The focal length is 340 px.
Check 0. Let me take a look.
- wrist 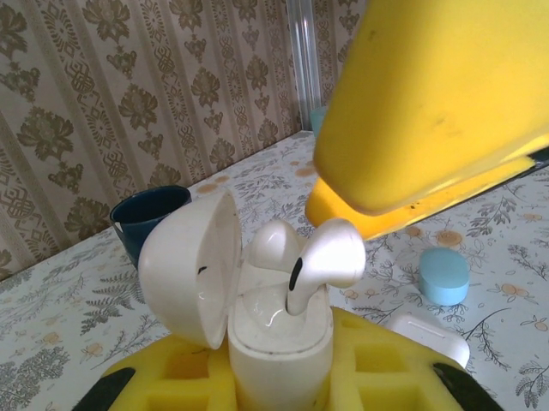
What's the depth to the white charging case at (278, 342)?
2.2 inches
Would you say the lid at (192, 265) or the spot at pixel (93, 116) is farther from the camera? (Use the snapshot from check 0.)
The spot at pixel (93, 116)
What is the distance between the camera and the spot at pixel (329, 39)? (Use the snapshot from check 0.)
29.5 inches
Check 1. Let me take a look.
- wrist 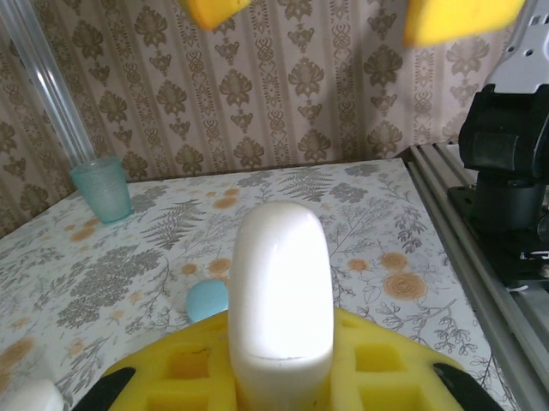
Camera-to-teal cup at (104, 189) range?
21.2 inches
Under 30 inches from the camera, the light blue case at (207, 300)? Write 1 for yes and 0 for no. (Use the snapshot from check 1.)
1
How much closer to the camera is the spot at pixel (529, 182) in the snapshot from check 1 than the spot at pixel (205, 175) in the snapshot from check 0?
13.7 inches
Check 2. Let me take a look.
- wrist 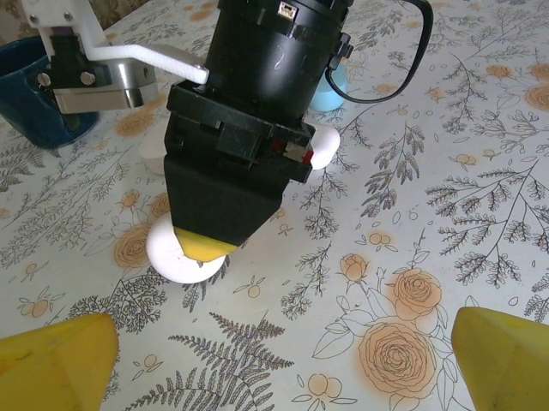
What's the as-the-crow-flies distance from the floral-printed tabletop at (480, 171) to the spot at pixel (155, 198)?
10.2 inches
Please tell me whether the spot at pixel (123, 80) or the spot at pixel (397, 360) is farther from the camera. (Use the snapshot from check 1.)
The spot at pixel (123, 80)
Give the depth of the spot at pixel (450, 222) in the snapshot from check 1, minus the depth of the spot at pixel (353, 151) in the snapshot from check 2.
5.2 inches
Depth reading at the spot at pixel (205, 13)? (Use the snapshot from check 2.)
21.5 inches
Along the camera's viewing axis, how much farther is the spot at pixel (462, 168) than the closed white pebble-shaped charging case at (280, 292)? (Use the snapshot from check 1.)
18.6 inches
